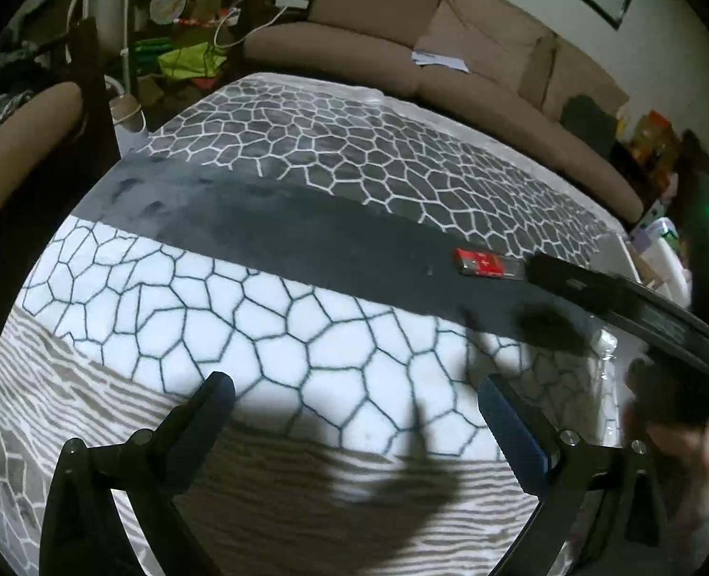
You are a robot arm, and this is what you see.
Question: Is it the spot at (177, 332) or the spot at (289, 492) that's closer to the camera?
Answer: The spot at (289, 492)

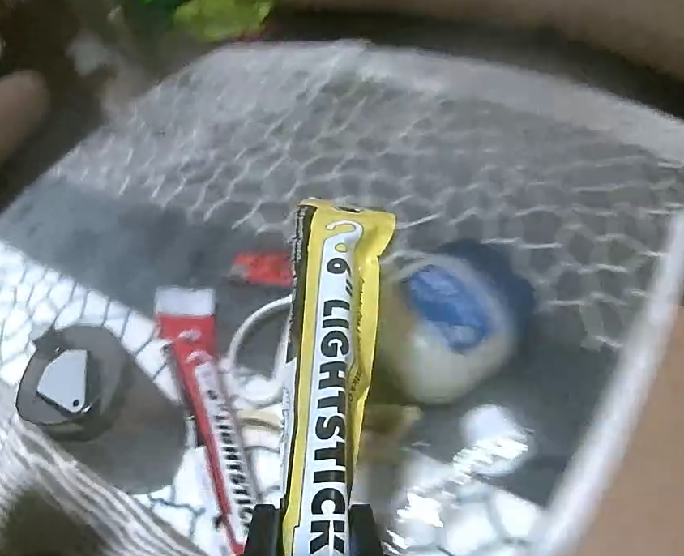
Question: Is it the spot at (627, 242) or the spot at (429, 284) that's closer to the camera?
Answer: The spot at (429, 284)

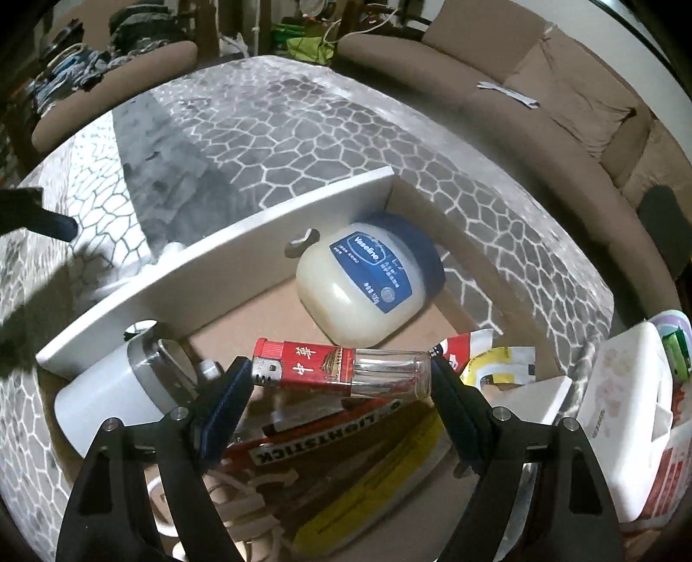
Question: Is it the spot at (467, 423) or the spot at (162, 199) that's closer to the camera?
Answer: The spot at (467, 423)

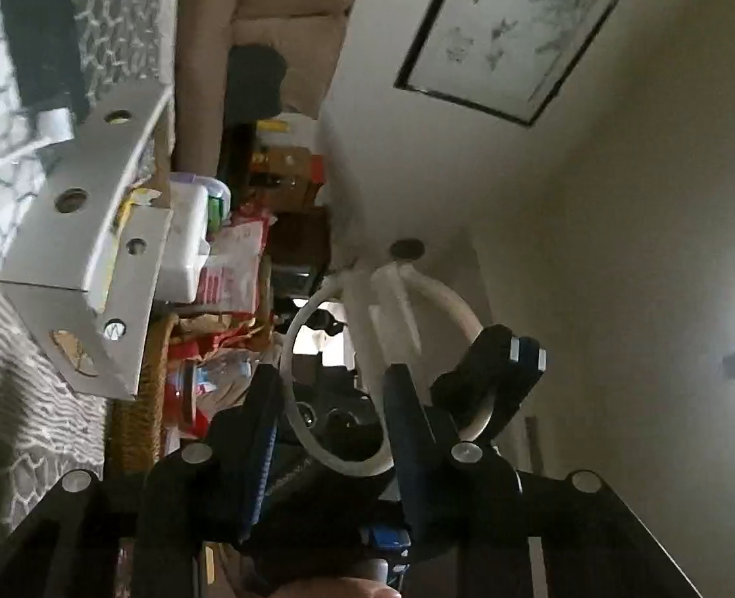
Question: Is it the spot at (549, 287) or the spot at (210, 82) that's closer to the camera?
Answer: The spot at (210, 82)

